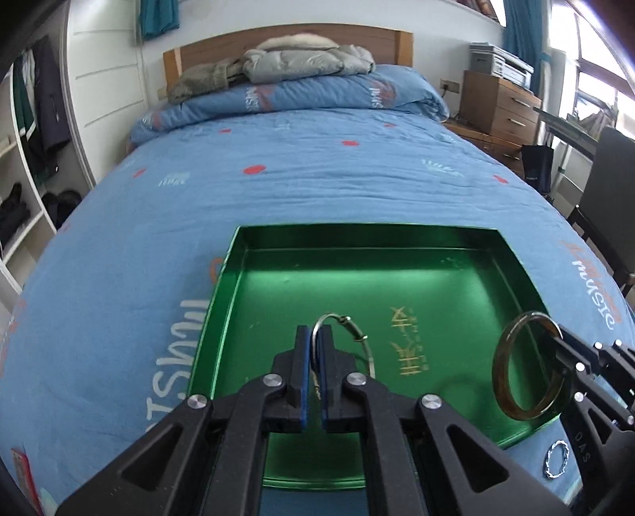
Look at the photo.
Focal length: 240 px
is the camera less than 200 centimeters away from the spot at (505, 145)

yep

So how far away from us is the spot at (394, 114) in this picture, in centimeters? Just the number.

85.9

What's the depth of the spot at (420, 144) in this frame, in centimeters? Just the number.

55.4

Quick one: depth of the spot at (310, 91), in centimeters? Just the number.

83.8

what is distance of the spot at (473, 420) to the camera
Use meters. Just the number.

0.125

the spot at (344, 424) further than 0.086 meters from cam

nope

